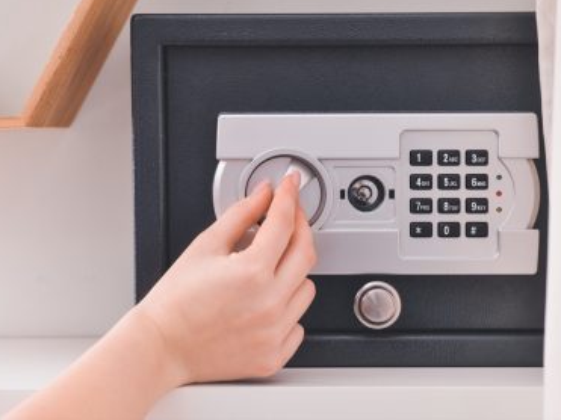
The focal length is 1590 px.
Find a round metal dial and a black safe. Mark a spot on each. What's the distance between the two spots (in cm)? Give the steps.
Round metal dial: pixel (306, 188), depth: about 102.7 cm
Black safe: pixel (344, 89), depth: about 104.6 cm
Offset in the image plane: about 6.9 cm
Depth offset = 104.6 - 102.7 = 1.9 cm
Total distance = sqrt(offset in the image plane^2 + depth offset^2) = sqrt(6.9^2 + 1.9^2) = 7.2 cm
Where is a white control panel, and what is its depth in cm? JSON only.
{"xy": [398, 186], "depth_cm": 102.7}
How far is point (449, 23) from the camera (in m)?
1.033
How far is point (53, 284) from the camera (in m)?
1.244
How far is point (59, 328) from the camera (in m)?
1.242
